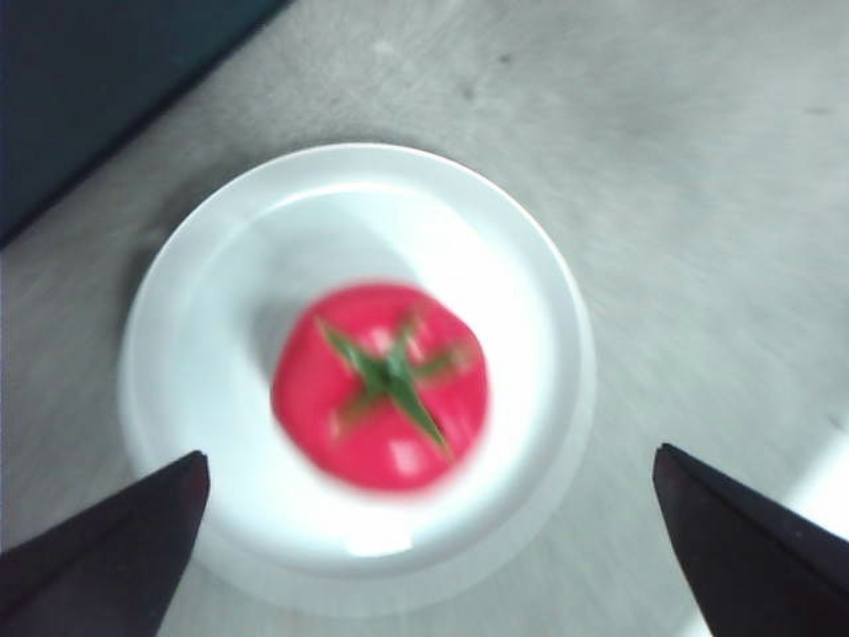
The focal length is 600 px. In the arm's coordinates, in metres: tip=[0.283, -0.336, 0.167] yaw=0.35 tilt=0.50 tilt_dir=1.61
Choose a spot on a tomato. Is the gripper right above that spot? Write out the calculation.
Tomato: at (381, 390)
Where the gripper would land: (396, 434)
Error right in the picture ≈ -0.005 m
Error up in the picture ≈ 0.015 m
Picture right, in the arm's axes = (cos(yaw), sin(yaw)) = (cos(0.35), sin(0.35)) = (0.939, 0.343)
Picture up, in the arm's axes = (-sin(yaw), cos(yaw)) = (-0.343, 0.939)
Move = error right · picture right + error up · picture up = -0.005 · (0.939, 0.343) + 0.015 · (-0.343, 0.939) = (-0.010, 0.012) m
Target = tip + move = (0.283, -0.336) + (-0.010, 0.012) = (0.273, -0.324) m
Distance to move = √((-0.010)² + 0.012²) = 0.016 m
Lined up (within 0.02 m)? 0.016 < 0.02, so yes
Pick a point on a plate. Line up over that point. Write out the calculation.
Plate: at (325, 218)
Where the gripper would land: (396, 434)
Error right in the picture ≈ -0.026 m
Error up in the picture ≈ 0.086 m
Picture right, in the arm's axes = (cos(yaw), sin(yaw)) = (cos(0.35), sin(0.35)) = (0.939, 0.343)
Picture up, in the arm's axes = (-sin(yaw), cos(yaw)) = (-0.343, 0.939)
Move = error right · picture right + error up · picture up = -0.026 · (0.939, 0.343) + 0.086 · (-0.343, 0.939) = (-0.054, 0.072) m
Target = tip + move = (0.283, -0.336) + (-0.054, 0.072) = (0.229, -0.264) m
Distance to move = √((-0.054)² + 0.072²) = 0.090 m
Lined up before the move (within 0.02 m)? 0.090 ≥ 0.02, so no
